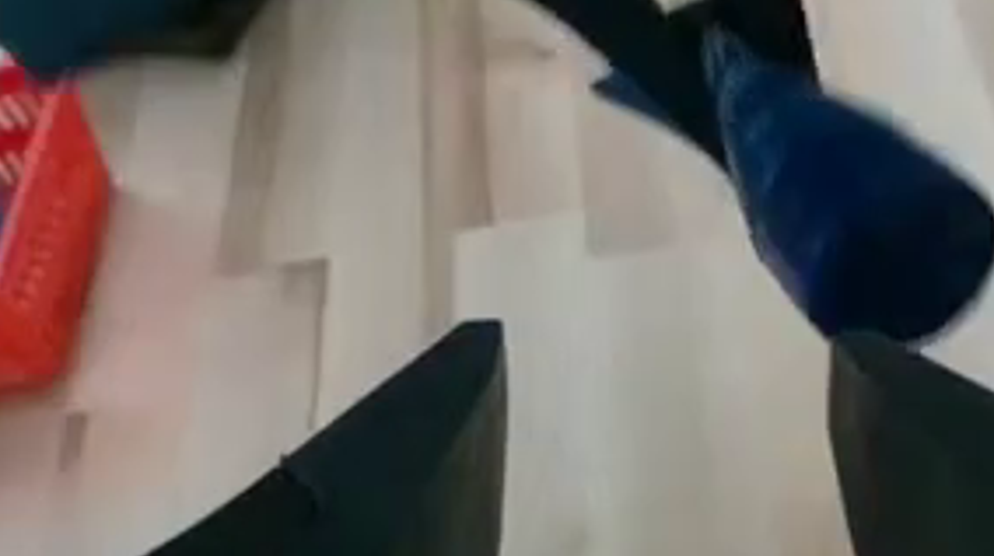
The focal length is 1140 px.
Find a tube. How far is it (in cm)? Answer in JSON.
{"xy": [855, 218], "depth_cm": 14.1}
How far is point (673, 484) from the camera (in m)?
0.304
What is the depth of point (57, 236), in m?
0.375
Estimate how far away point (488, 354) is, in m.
0.098
